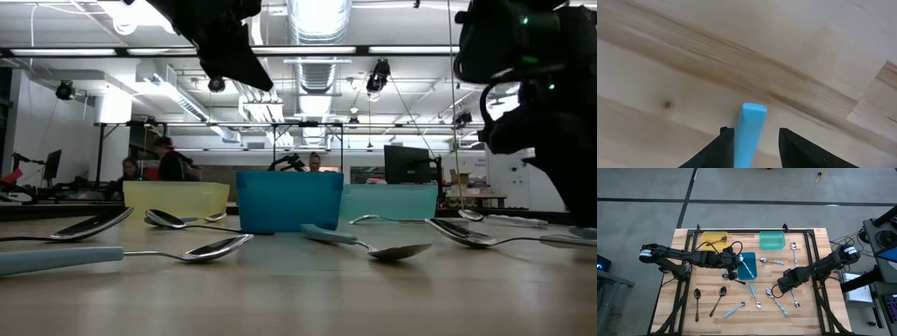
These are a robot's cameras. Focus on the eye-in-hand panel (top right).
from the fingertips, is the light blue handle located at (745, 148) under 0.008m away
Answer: no
